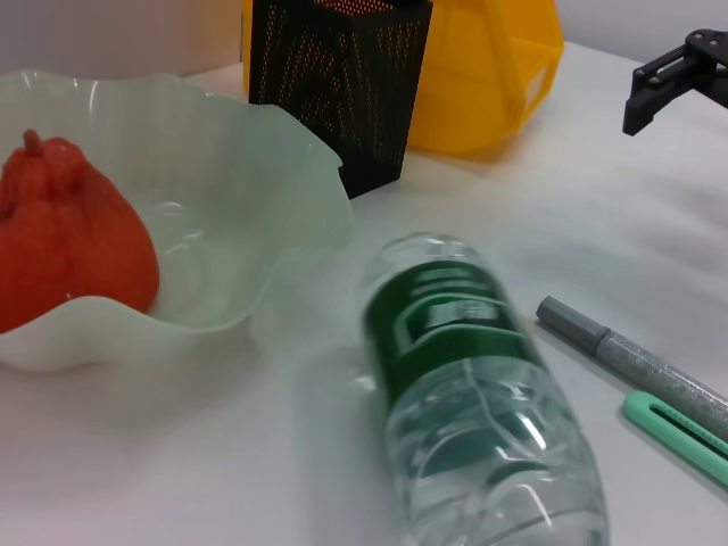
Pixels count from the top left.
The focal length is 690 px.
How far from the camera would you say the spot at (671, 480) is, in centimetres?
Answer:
Roughly 26.5 centimetres.
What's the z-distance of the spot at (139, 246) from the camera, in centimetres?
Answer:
Roughly 28.3 centimetres.
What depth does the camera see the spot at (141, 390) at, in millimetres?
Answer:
Roughly 268 millimetres.
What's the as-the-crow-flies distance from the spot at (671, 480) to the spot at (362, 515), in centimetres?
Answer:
Roughly 12.2 centimetres.
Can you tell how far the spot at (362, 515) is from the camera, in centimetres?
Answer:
Roughly 23.4 centimetres.
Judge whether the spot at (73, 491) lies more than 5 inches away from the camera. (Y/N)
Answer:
Y.
